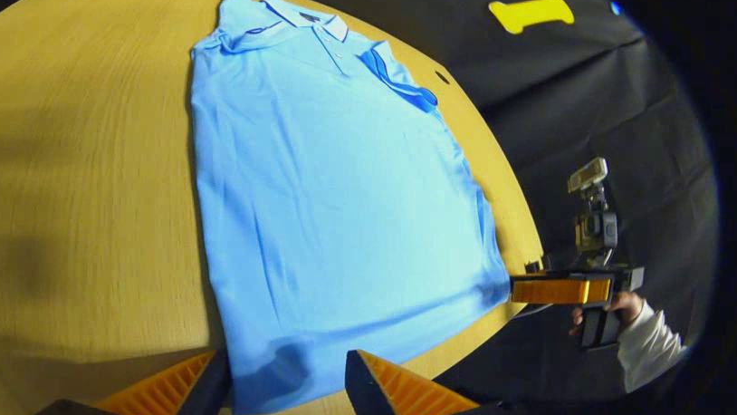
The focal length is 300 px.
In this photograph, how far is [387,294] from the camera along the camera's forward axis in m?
0.219

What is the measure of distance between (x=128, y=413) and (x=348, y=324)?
0.488 feet

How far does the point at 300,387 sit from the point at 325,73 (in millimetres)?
348

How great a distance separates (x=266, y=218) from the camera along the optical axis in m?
0.173

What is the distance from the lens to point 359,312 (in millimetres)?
193

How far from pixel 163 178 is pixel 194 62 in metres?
0.141

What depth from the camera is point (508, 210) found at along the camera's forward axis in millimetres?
561

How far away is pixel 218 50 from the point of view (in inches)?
8.53

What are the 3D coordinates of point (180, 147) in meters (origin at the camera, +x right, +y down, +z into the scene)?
(-0.115, -0.047, 0.155)

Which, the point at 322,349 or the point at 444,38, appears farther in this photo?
the point at 444,38

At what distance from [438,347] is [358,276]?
0.407 feet

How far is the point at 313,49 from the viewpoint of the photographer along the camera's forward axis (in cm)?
33.6

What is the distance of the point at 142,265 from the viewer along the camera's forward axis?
0.111m

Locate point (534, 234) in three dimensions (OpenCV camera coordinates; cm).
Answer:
(44.6, 6.4, 67.4)

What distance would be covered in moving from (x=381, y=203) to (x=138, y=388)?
9.21 inches

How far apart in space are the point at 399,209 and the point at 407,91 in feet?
0.849

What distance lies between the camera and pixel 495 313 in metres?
0.354

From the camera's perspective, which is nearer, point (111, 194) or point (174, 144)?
point (111, 194)

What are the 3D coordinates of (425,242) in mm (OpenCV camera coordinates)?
(57, 37, 284)

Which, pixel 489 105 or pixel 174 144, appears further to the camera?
pixel 489 105

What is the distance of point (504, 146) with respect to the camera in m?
0.909

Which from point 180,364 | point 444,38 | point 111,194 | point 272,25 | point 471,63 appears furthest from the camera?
point 471,63

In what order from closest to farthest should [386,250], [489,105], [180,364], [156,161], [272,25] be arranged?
[180,364]
[156,161]
[386,250]
[272,25]
[489,105]
